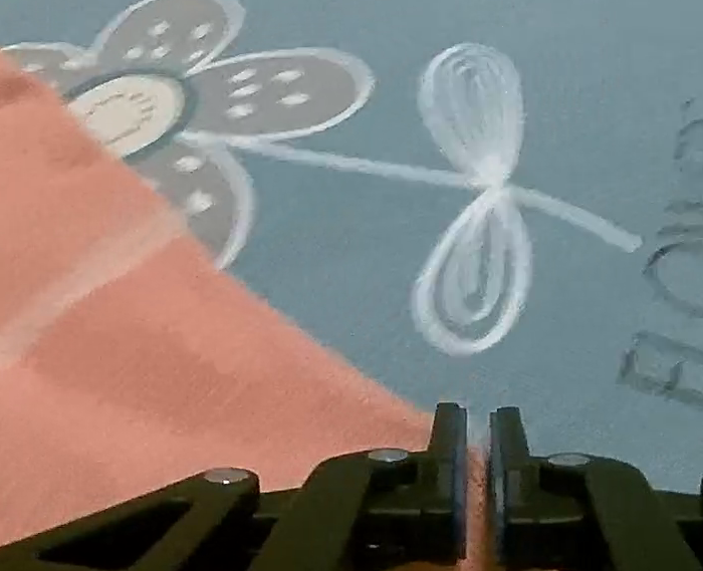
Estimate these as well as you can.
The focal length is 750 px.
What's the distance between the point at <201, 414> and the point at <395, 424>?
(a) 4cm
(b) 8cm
(a) 4cm
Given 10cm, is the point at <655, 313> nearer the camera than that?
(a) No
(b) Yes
(a) No
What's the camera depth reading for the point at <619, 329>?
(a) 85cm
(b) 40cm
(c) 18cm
(c) 18cm
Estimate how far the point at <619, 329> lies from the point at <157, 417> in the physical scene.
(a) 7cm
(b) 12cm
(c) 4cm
(b) 12cm
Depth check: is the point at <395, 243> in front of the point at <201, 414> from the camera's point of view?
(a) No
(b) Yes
(a) No
